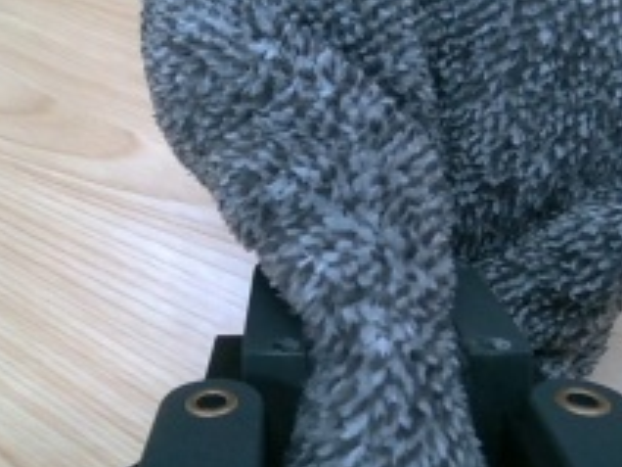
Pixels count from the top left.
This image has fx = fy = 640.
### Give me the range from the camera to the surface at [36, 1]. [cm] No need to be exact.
The camera is 26 centimeters from the surface at [36, 1].

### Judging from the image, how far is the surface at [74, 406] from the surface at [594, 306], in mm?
Around 130 millimeters.

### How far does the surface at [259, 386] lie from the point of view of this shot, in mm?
Close to 77 millimeters.

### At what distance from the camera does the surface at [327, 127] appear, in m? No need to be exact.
The camera is 0.09 meters from the surface at [327, 127].

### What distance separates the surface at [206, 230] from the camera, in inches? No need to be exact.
The camera is 7 inches from the surface at [206, 230].

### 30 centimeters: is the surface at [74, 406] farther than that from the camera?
No

